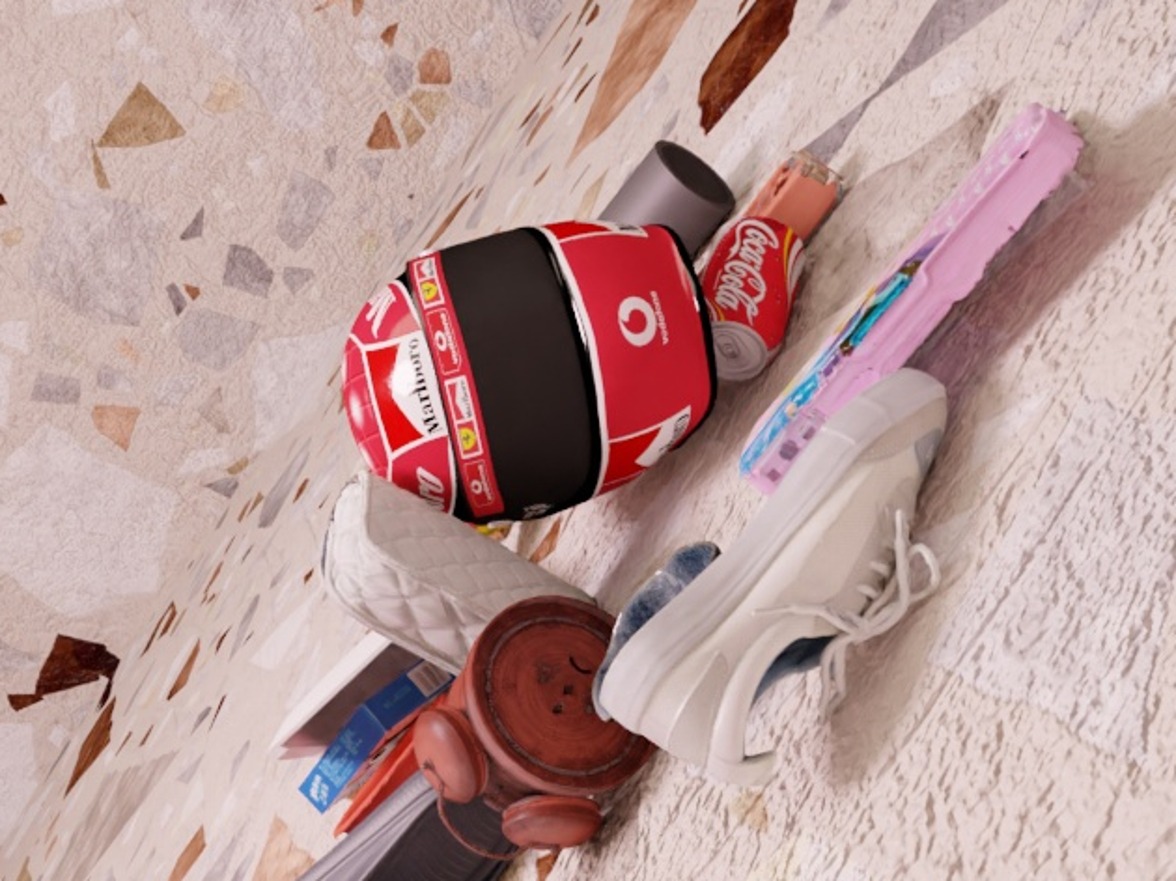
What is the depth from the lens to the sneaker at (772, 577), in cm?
81.4
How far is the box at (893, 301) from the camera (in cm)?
90.7
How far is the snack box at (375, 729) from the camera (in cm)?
133.3
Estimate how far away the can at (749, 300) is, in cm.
114.0
